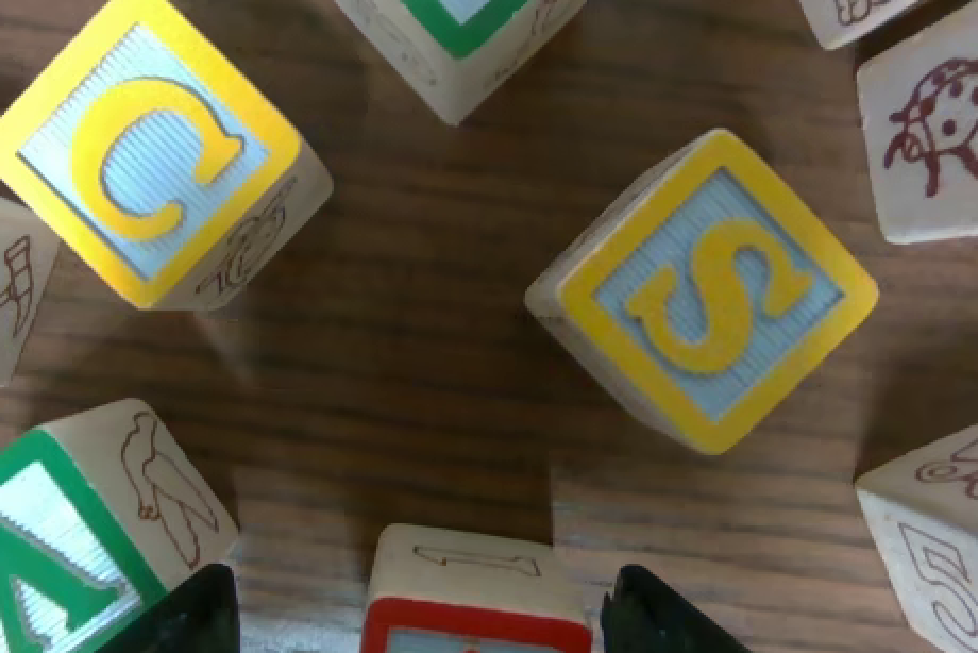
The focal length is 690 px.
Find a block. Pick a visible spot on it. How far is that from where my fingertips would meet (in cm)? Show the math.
Where the fingertips would meet: pixel (410, 606), depth ≈ 9.5 cm
Block: pixel (145, 149), depth ≈ 8.4 cm
Ahead = object depth - fingertip depth = 8.4 - 9.5 = -1.1 cm
Right of the fingertips ≈ -3.2 cm
Down from the fingertips ≈ -5.9 cm
Straight-line distance = sqrt(ahead^2 + right^2 + down^2) = sqrt((-1.1)^2 + (-3.2)^2 + (-5.9)^2) = 6.8 cm
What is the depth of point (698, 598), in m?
0.118
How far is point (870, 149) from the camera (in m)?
0.110
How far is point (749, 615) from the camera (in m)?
0.118
